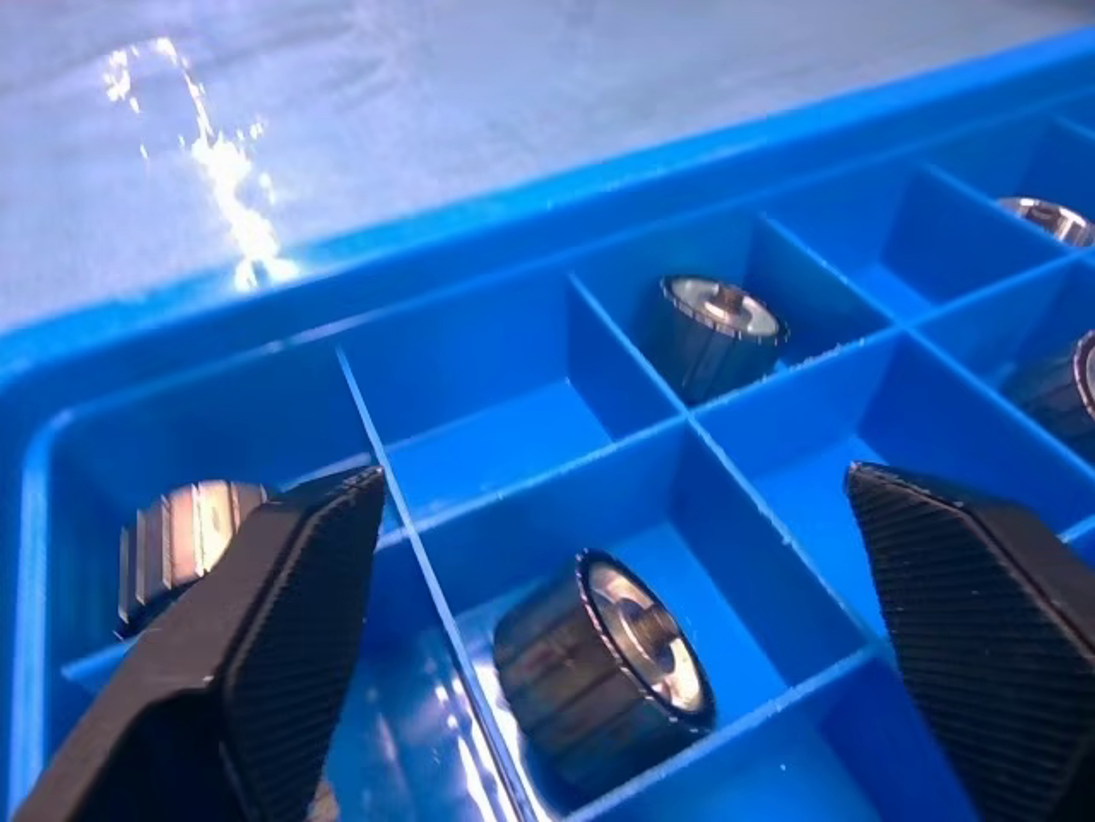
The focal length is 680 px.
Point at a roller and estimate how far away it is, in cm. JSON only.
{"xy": [597, 660], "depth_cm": 11.2}
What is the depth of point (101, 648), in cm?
10.8
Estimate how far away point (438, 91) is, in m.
0.304
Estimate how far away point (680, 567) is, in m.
0.153
